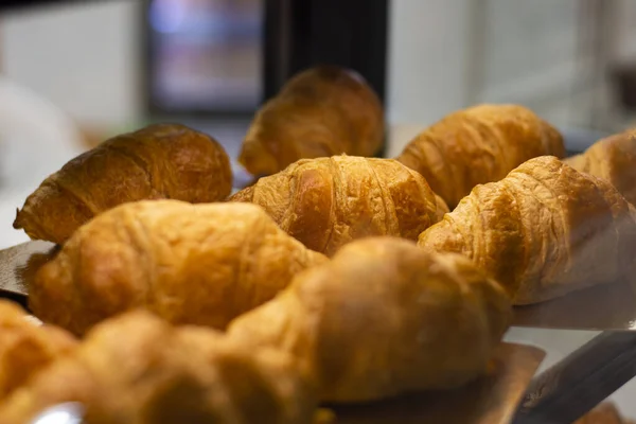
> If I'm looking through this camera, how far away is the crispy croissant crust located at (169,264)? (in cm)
56.1
